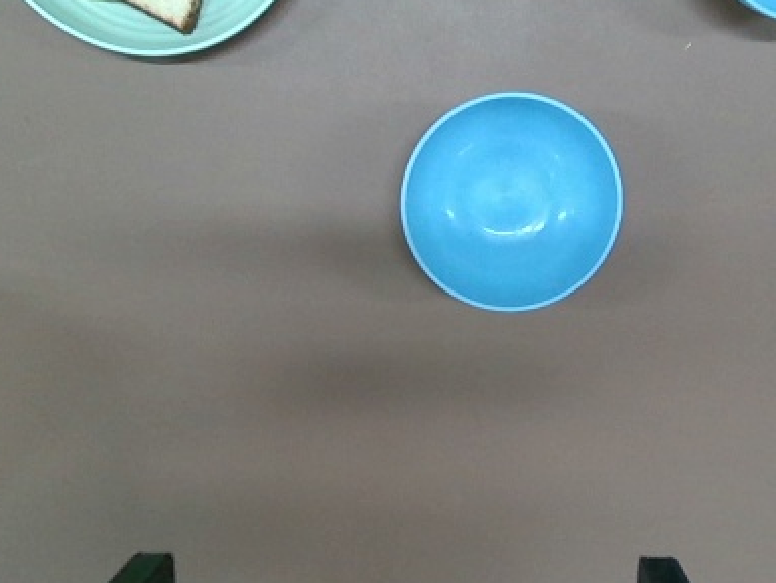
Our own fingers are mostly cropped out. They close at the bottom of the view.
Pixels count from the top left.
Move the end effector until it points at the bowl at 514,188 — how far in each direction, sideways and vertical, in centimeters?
4.6 cm right; 8.9 cm up.
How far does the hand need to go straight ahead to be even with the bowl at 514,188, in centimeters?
35.8 cm.
